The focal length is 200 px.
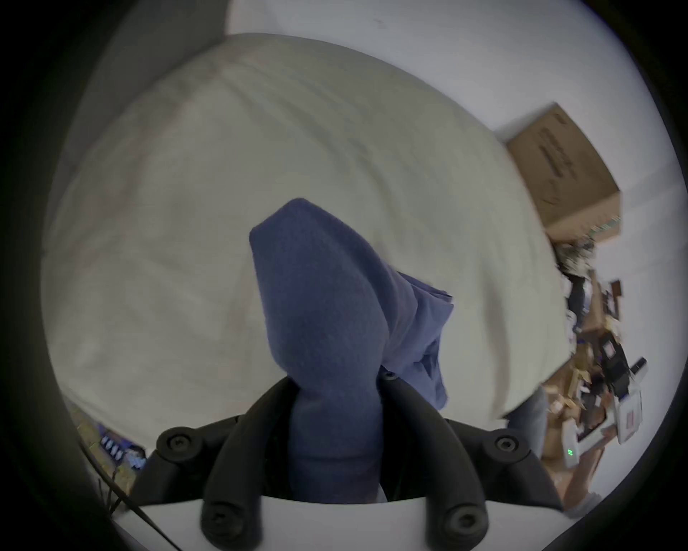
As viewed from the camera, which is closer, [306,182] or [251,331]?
[251,331]

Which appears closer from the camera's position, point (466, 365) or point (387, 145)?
point (466, 365)

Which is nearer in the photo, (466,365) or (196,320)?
(196,320)

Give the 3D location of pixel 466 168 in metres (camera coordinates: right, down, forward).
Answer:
(0.304, -0.268, 0.401)

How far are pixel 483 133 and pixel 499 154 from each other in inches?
4.59

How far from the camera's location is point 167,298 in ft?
0.496

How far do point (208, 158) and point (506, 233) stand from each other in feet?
2.014

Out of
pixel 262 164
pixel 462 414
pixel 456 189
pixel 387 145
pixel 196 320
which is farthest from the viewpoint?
pixel 456 189

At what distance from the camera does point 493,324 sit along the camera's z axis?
0.970 ft

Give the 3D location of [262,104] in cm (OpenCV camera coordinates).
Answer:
(-13.5, -28.3, 23.9)

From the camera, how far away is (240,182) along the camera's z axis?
20.2 cm

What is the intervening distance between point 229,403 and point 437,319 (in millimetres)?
256

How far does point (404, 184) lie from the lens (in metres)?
0.290

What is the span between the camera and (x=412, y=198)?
28.8 centimetres

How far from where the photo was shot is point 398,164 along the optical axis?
299mm

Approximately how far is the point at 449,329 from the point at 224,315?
10.86 inches

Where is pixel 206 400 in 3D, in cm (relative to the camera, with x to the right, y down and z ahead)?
(-13.3, 11.9, 14.2)

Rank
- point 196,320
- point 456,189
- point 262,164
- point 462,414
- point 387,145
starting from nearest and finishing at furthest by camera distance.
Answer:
1. point 196,320
2. point 262,164
3. point 462,414
4. point 387,145
5. point 456,189

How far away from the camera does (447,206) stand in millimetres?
318

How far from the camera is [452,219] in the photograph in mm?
313

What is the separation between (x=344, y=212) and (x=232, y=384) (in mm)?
224

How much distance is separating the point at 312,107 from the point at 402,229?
0.882 ft

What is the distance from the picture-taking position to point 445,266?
0.277 m
